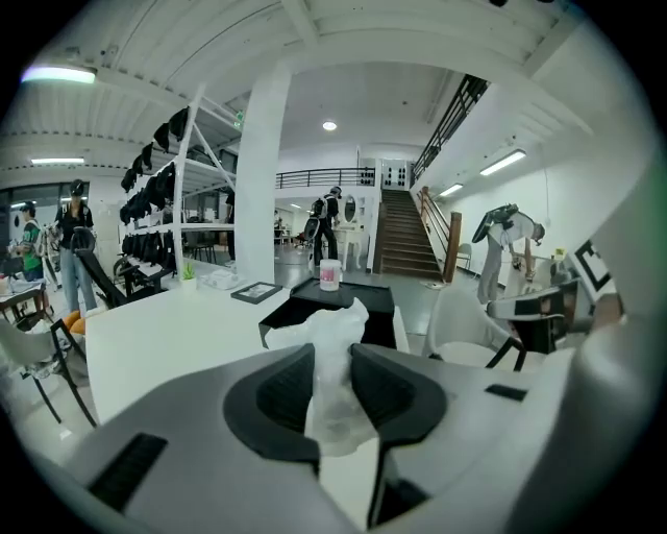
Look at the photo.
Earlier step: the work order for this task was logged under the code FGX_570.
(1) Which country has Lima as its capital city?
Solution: Lima is the capital city of Peru.
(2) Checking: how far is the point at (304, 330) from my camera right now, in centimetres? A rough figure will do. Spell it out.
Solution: Eleven centimetres
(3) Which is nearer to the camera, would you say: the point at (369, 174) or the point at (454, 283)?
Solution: The point at (454, 283)
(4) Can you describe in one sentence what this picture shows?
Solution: A wide-angle view past a gripper holding crumpled white material shows a white table in a large bright room, with several people and some furniture in the background.
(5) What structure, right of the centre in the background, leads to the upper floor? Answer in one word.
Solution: Stairs
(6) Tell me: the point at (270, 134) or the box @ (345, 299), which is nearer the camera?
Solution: The box @ (345, 299)
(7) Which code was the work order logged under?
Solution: The work order was logged under the code FGX_570.
